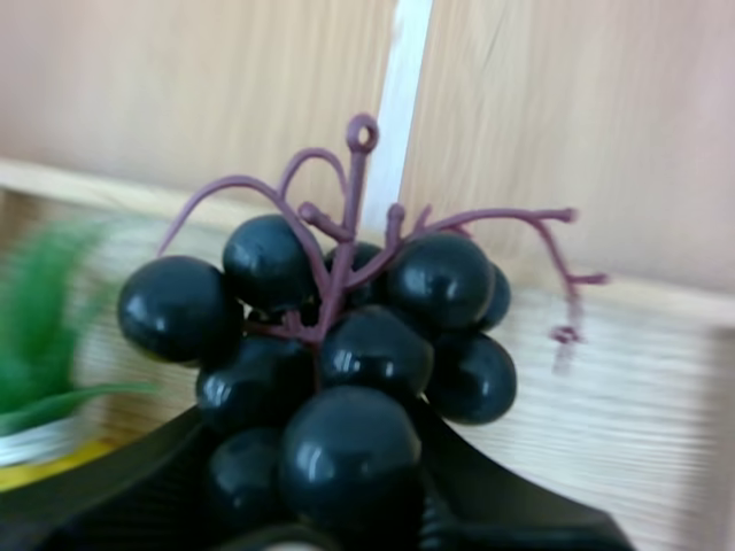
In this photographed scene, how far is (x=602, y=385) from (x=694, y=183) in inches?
4.00

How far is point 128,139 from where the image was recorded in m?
0.212

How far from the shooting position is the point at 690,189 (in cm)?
19.9

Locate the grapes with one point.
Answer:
(333,343)

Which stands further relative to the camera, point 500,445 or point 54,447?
point 500,445

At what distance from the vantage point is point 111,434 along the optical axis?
7.60 inches

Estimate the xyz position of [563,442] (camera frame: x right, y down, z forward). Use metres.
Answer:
(0.079, 0.068, 0.184)

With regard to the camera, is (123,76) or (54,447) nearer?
(54,447)

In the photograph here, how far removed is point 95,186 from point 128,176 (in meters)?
0.016

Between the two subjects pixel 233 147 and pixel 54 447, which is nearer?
pixel 54 447

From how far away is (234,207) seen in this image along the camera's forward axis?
0.660 ft

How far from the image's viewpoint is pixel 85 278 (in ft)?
0.657

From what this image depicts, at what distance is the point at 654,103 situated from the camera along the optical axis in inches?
8.03

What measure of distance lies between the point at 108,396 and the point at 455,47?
22.4 cm

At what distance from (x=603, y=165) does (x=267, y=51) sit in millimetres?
167

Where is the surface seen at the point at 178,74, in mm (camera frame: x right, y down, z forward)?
(-93, -99, 215)

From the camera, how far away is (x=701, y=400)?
18.8cm

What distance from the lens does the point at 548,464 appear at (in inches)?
7.21
